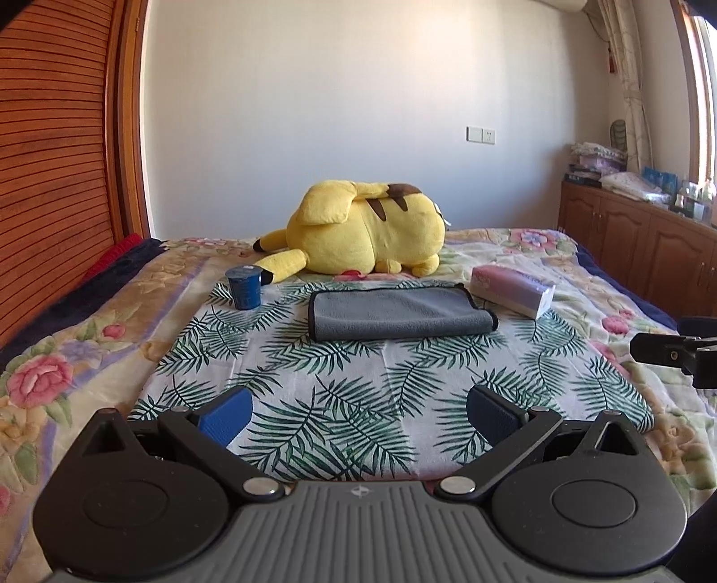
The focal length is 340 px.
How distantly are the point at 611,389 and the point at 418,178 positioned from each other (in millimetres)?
1519

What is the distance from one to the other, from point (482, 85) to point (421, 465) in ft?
6.12

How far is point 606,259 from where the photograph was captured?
1.34 meters

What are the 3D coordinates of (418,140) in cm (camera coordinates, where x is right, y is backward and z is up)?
(29.3, -155.2, 88.1)

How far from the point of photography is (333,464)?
0.911 ft

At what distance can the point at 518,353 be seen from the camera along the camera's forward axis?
0.45 m

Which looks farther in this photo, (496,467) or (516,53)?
(516,53)

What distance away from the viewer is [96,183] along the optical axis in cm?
60.8

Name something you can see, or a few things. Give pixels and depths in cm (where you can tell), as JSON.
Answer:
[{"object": "dark hem", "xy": [312, 320], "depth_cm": 47.3}, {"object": "yellow plush toy", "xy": [362, 228], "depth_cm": 73.9}, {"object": "tissue pack", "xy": [513, 290], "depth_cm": 55.6}, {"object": "wooden wardrobe", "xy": [49, 156]}, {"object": "blue cup", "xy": [244, 286], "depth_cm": 53.8}, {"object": "floral bedspread", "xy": [53, 367]}]

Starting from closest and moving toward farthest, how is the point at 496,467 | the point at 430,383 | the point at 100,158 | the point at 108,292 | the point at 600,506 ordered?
the point at 600,506, the point at 496,467, the point at 430,383, the point at 108,292, the point at 100,158

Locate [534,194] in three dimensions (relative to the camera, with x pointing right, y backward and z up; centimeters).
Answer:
(101.2, -168.4, 68.0)

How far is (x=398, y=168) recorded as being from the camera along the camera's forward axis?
1.62 m

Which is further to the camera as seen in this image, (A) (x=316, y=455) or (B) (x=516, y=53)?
(B) (x=516, y=53)

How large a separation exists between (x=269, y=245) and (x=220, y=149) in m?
1.05

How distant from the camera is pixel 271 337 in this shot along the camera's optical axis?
1.570ft

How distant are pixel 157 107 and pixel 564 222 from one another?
2.45 meters

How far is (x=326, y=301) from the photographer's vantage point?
570 mm

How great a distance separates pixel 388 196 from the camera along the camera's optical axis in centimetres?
75.6
